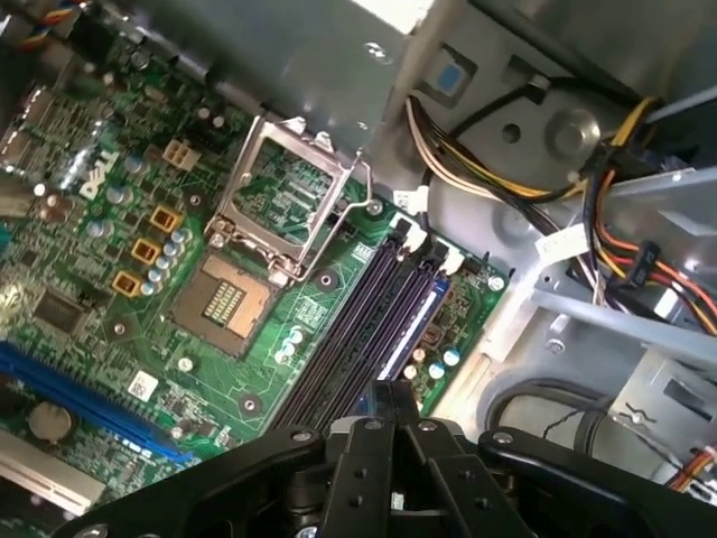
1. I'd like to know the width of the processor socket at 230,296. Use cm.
Approximately 4.1 cm
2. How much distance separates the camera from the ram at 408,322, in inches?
Approximately 8.6 in
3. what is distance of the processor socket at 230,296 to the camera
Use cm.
Approximately 22.1 cm
